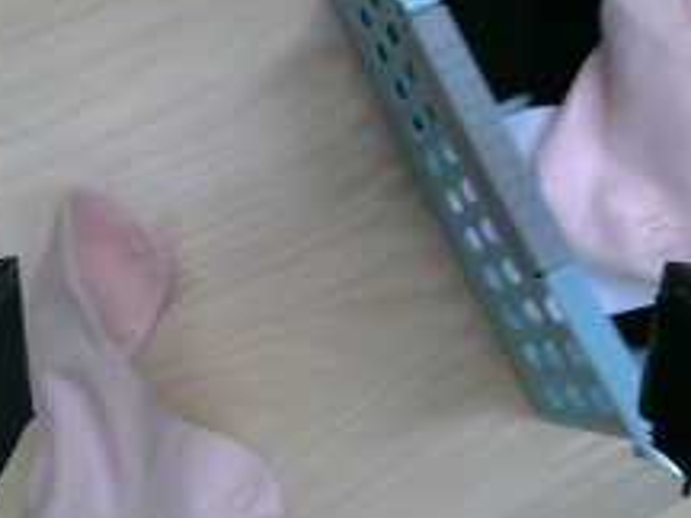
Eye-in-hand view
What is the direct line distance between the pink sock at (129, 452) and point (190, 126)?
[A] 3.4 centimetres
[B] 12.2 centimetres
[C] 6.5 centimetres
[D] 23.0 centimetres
B
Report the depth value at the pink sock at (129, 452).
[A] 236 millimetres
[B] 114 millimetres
A
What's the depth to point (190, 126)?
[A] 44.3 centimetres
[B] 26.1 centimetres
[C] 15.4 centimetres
B
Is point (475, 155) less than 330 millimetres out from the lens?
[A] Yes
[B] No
A
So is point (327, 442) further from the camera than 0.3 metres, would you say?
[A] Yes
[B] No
B
